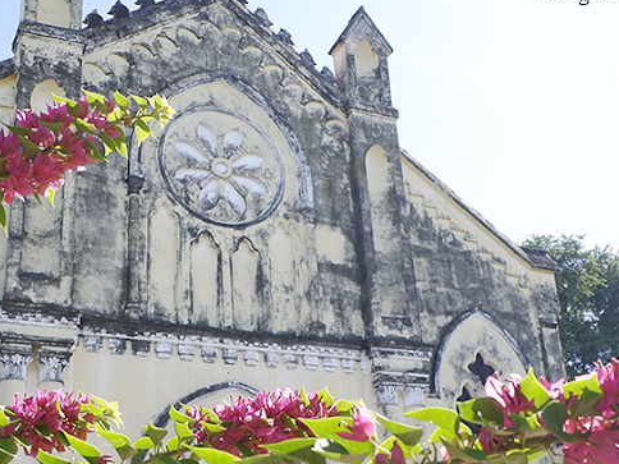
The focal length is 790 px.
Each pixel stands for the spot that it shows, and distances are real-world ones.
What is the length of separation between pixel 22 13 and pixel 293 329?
643 centimetres

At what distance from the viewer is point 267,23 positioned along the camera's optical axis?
14808 millimetres

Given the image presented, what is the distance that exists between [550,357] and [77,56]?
9.74 metres

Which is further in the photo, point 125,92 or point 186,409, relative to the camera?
point 125,92

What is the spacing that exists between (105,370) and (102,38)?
5376 millimetres

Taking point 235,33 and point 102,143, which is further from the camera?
point 235,33

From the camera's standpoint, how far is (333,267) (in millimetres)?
13339

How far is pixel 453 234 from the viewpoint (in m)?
14.8

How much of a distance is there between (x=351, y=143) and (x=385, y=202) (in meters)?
1.27

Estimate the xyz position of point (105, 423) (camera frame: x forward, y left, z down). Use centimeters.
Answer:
(226, 60, 56)

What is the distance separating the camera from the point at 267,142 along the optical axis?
13.8 meters

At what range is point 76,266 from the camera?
11.1 meters

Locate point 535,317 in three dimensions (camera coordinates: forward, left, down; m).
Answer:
(14.99, -4.19, 1.61)

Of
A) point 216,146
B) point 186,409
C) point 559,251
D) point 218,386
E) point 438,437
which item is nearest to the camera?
point 438,437

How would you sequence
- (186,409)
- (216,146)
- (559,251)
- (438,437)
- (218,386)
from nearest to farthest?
(438,437)
(186,409)
(218,386)
(216,146)
(559,251)

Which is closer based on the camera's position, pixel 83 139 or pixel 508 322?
pixel 83 139

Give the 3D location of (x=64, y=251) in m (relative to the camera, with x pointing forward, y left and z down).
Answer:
(11.01, 3.46, 0.27)

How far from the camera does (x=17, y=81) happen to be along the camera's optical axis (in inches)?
460

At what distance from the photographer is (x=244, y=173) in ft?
44.1

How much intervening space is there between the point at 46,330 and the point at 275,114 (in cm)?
579

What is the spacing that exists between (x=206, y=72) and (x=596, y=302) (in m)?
20.6

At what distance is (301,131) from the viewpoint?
14.2 metres

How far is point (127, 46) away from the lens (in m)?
13.0
